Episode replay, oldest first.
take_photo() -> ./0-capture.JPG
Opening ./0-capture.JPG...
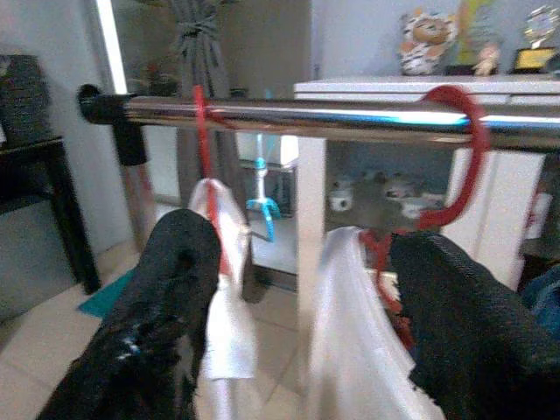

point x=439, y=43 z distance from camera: 0.80 m
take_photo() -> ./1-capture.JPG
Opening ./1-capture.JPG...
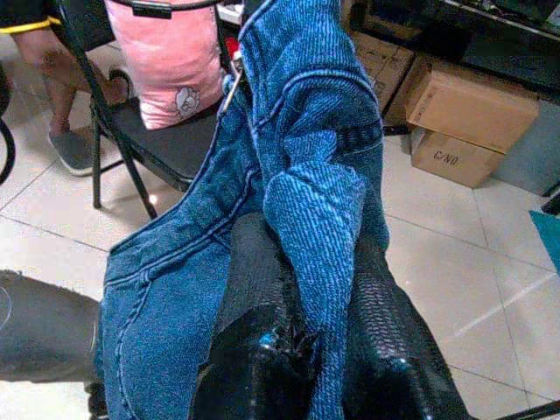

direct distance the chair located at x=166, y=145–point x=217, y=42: 0.30 m
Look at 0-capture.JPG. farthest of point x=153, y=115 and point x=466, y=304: Point x=153, y=115
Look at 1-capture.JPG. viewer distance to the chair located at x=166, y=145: 0.87 m
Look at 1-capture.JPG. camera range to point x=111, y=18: 0.76 m
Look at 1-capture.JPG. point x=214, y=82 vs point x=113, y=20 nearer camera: Point x=113, y=20
